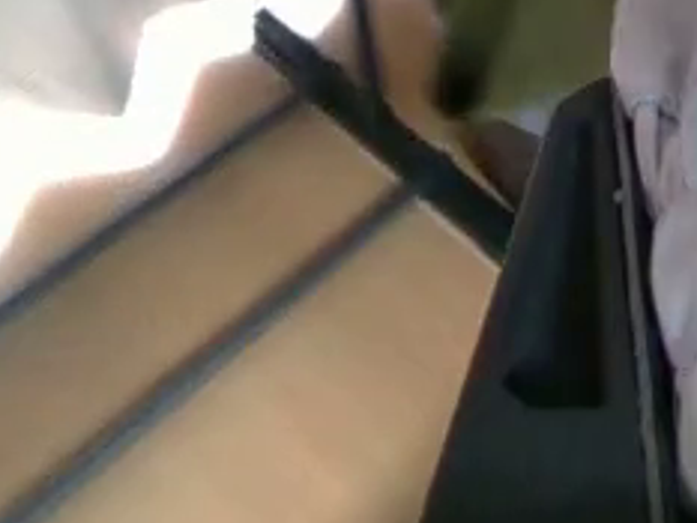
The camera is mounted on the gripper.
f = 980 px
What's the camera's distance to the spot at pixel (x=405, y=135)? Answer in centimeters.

Approximately 93.1 cm

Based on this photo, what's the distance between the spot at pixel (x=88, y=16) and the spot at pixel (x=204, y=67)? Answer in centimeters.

Approximately 15.5 cm

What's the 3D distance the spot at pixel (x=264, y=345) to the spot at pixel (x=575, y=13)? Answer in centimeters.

Approximately 45.5 cm

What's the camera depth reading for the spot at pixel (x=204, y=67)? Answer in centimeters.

Approximately 102.0 cm

